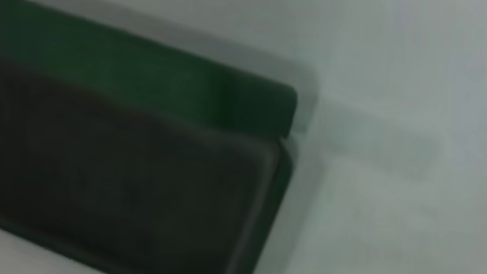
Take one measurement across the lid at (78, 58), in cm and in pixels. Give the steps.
Physical size ~ 1.8 cm
Edges: (70, 84), (91, 21)
Size in the image = sqrt((91 - 70)**2 + (84 - 21)**2) = 66 px
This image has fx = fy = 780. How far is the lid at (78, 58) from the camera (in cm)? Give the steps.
Distance = focal length * physical size / size in the image = 780 * 1.8 / 66 = 21.3 cm
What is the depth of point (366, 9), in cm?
27.8
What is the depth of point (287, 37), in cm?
28.4
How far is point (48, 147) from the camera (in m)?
0.288
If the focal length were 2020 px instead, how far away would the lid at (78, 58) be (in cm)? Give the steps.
Distance = focal length * physical size / size in the image = 2020 * 1.8 / 66 = 55.1 cm
